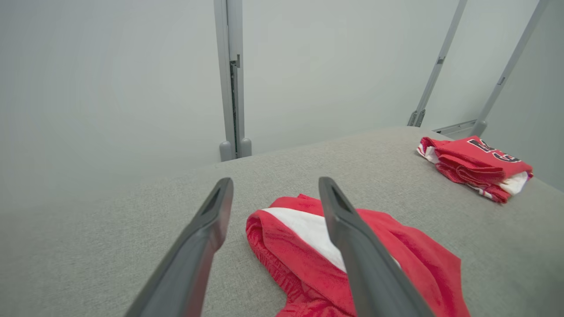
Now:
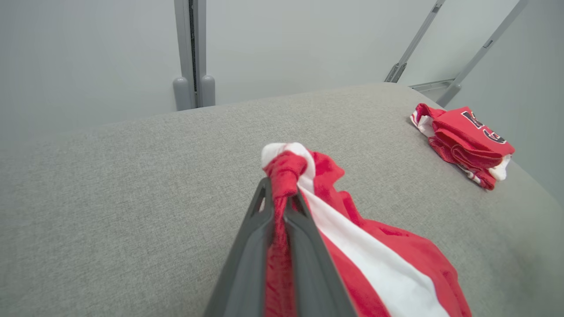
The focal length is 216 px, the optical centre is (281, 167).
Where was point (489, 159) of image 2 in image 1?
[492, 173]
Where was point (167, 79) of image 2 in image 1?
[214, 142]
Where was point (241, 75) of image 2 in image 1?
[272, 136]
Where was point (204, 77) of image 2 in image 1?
[243, 139]
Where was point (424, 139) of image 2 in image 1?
[432, 166]
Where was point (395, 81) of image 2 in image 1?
[418, 125]
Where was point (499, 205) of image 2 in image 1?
[517, 216]
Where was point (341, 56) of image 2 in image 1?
[357, 111]
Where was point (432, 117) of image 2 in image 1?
[435, 146]
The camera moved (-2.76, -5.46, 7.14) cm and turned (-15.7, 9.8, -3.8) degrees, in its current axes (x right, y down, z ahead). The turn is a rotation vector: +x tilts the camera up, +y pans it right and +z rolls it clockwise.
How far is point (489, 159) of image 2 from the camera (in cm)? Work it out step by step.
Same point in image 1: (492, 173)
Lens distortion: too large to triangulate
Depth by eye ≈ 30.5 cm
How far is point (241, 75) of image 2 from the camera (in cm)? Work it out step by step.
Same point in image 1: (272, 136)
Lens distortion: small
Corrected for the turn = (272, 136) rotated by (15.7, -9.8, 3.8) degrees = (236, 68)
Shift in y = 68 - 75 = -7 px, too small to triangulate
Depth by eye ≈ 66.2 cm
